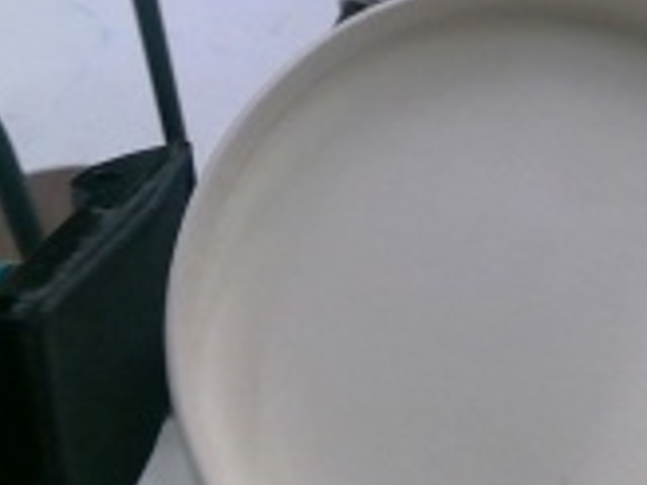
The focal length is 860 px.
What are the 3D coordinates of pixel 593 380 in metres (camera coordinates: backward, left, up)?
(-0.078, -0.025, -0.013)

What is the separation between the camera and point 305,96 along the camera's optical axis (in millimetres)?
83

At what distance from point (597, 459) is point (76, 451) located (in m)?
0.047

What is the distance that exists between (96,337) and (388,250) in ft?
0.093

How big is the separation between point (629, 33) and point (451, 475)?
0.045 metres

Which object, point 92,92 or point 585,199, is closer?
point 585,199

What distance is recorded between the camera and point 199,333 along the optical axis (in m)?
0.083

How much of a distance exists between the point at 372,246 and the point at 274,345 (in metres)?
0.013

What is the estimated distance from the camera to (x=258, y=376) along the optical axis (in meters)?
0.083

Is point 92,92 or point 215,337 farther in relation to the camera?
point 92,92

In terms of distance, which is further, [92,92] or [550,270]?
[92,92]

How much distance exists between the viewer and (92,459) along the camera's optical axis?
8.4 centimetres

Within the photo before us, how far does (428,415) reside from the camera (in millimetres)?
80

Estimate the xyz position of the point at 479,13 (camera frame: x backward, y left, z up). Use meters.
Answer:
(-0.081, -0.015, 0.022)

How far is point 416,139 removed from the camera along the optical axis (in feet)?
0.275

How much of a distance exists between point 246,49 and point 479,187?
303 mm

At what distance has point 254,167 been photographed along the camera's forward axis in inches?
3.34

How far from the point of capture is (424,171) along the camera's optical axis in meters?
0.083

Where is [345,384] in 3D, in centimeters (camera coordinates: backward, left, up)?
(-8.2, -0.2, -1.3)

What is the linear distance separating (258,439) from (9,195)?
113 millimetres

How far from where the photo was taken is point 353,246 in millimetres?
84
